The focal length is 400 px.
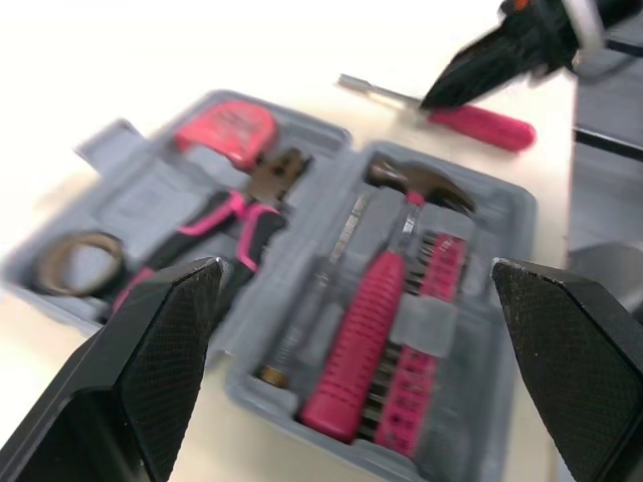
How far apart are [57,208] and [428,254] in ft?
0.730

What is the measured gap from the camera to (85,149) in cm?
23.1

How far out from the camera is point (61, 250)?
8.25 inches

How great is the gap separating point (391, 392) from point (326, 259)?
7.6cm

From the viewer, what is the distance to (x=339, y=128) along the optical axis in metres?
0.283

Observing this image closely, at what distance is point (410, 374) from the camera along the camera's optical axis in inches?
7.11

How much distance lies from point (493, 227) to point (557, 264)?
1.73 inches

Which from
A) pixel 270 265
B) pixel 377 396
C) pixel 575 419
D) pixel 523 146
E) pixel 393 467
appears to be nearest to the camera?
pixel 575 419

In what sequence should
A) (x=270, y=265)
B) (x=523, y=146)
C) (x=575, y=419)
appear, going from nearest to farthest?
(x=575, y=419) < (x=270, y=265) < (x=523, y=146)

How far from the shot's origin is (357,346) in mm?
186

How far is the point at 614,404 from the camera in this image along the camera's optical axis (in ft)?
0.201

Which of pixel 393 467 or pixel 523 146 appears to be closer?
pixel 393 467

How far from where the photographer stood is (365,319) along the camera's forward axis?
194 millimetres

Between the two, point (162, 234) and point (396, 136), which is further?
point (396, 136)

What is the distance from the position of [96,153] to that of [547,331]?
25.1 cm

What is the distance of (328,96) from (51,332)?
26.4 centimetres

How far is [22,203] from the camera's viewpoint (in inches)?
9.33

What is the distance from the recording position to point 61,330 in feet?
0.614

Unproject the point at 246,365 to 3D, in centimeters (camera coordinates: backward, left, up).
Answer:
(-17.5, 3.4, -5.5)

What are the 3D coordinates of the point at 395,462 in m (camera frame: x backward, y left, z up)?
(-0.154, -0.028, -0.088)

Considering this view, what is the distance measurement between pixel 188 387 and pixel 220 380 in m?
0.107

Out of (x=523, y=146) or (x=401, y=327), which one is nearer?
(x=401, y=327)

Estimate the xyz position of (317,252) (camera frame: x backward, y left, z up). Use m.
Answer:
(-0.218, 0.003, -0.007)
